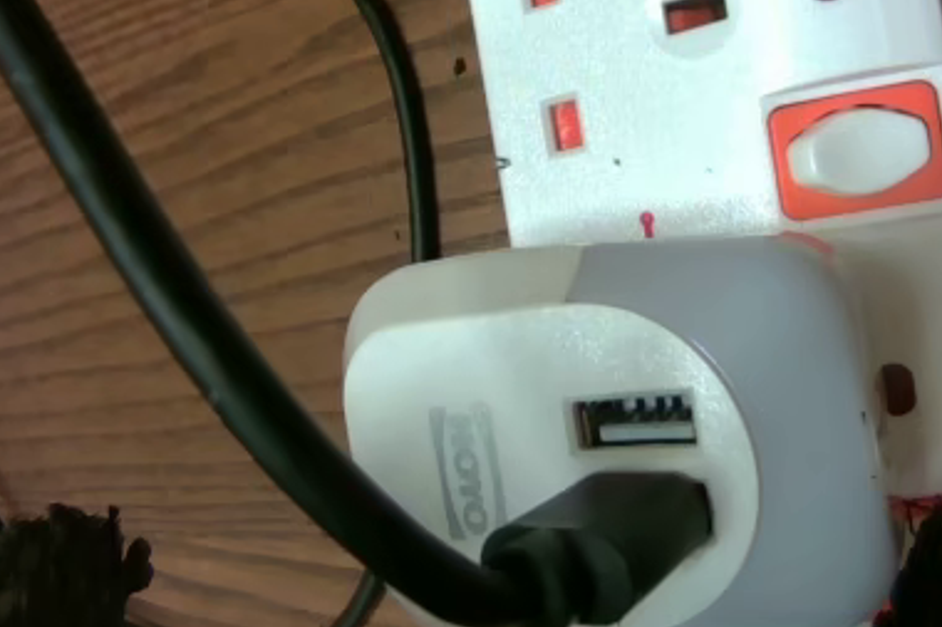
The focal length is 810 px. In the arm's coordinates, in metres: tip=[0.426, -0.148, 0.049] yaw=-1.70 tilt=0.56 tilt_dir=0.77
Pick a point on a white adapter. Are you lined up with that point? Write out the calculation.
White adapter: pixel (556, 363)
Where the gripper would land: (516, 554)
Offset right in the image ~ 0.006 m
Offset up in the image ~ 0.024 m
Image right, in the arm's axes = (cos(yaw), sin(yaw)) = (cos(-1.70), sin(-1.70)) = (-0.129, -0.992)
Image up, in the arm's axes = (-sin(yaw), cos(yaw)) = (0.992, -0.129)
Move = offset right * image right + offset up * image up = 0.006 * (-0.129, -0.992) + 0.024 * (0.992, -0.129) = (0.023, -0.009) m
New position = tip + move = (0.426, -0.148) + (0.023, -0.009) = (0.449, -0.157) m
Length of the move = sqrt(0.023**2 + (-0.009)**2) = 0.025 m
Lined up (within 0.02 m)? 0.025 >= 0.02, so no
